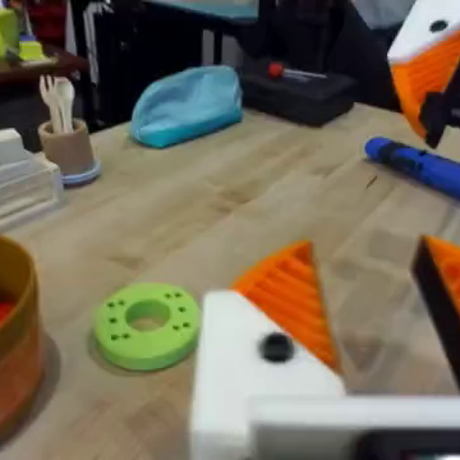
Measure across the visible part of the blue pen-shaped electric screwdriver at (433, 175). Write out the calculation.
True size ≈ 4.6 cm
Edges: (430, 187), (440, 156)
Size in the image = √((440 - 430)² + (187 - 156)²) = 33 px
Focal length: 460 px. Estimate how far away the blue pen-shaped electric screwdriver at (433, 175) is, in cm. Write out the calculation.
Distance = focal length · true size / size in the image = 460 · 4.6 / 33 = 64.1 cm
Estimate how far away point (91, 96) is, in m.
2.578
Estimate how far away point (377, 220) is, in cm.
58.2
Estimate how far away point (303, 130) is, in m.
0.824
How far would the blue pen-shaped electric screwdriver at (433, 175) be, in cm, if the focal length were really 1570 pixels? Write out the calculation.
Distance = focal length · true size / size in the image = 1570 · 4.6 / 33 = 218.8 cm
